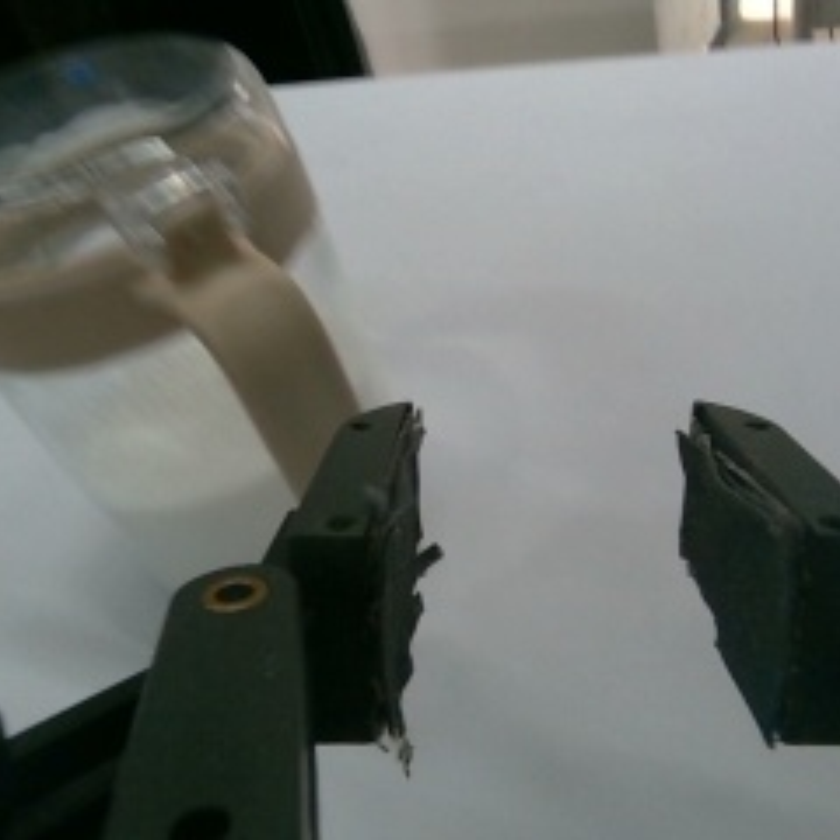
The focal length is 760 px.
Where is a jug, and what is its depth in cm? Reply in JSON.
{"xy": [85, 250], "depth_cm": 13.1}
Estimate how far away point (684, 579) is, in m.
0.169
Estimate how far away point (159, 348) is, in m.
0.138
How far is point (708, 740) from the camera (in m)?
0.143
